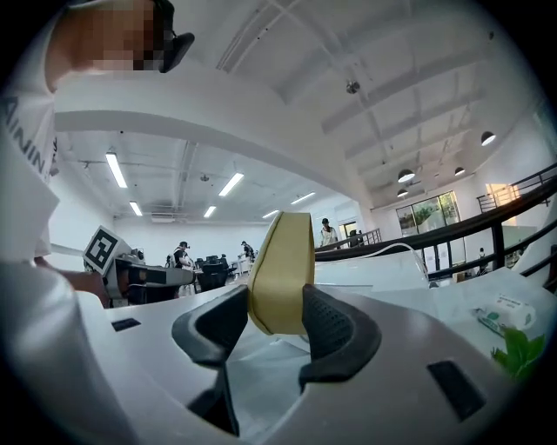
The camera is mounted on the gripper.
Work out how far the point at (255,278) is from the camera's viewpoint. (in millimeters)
100 mm
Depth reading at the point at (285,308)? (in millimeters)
92 mm
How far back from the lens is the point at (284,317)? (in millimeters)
94 mm
